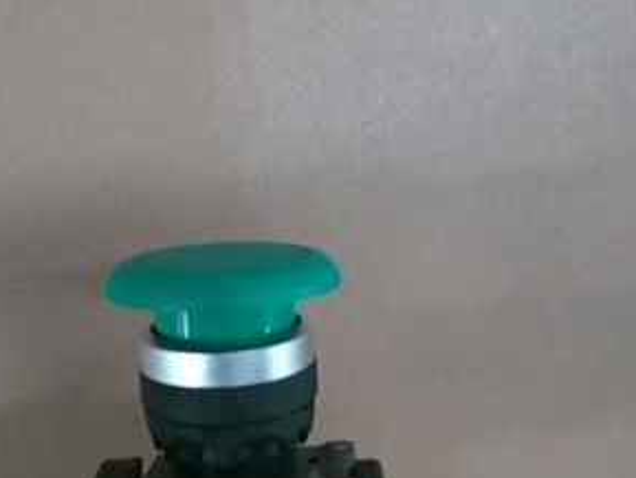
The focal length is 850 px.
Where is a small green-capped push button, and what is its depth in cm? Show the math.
Position in the image: (214, 296)
Opposite edges: (108, 297), (309, 297)
Size in pixels = 309 - 108 = 201 px
Real size ≈ 3.2 cm
Distance from the camera = focal length · real size / size in pixels = 850 · 3.2 / 201 = 13.5 cm
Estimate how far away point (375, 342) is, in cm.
25.7
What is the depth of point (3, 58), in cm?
24.6
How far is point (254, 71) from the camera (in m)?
0.25
